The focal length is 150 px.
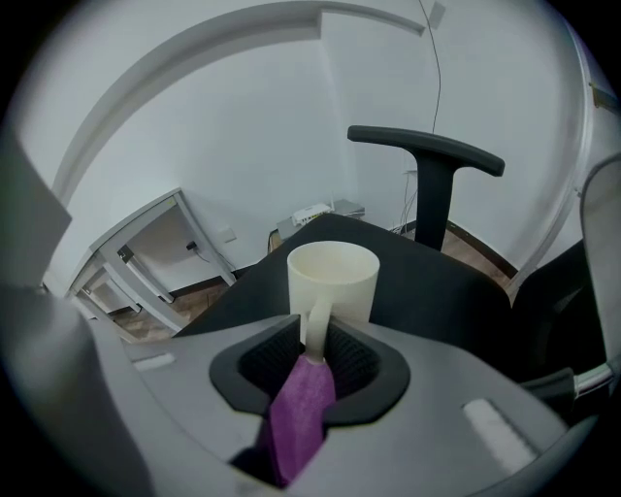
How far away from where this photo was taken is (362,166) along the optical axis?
28.75 inches

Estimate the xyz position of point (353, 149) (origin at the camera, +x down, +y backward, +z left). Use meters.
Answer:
(-0.513, -0.682, -0.212)

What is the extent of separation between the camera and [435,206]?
19.0 centimetres

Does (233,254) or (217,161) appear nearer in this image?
(217,161)

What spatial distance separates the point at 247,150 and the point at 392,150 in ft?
2.527

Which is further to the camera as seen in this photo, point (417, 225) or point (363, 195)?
point (363, 195)

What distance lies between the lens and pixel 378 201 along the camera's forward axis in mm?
840

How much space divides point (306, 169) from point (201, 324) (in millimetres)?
770

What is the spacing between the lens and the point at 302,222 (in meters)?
0.669

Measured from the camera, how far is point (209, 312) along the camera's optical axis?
0.667ft

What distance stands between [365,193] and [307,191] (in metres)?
0.343

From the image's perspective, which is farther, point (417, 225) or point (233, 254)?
point (233, 254)

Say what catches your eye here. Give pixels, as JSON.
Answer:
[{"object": "cup", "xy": [333, 282]}]

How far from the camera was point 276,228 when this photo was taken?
0.872m

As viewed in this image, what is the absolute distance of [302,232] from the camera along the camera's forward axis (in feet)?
1.055

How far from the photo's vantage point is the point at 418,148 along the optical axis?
154 millimetres

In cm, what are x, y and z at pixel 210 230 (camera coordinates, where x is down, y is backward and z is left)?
(-9.1, -77.9, 63.1)

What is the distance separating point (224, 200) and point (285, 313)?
0.773 meters
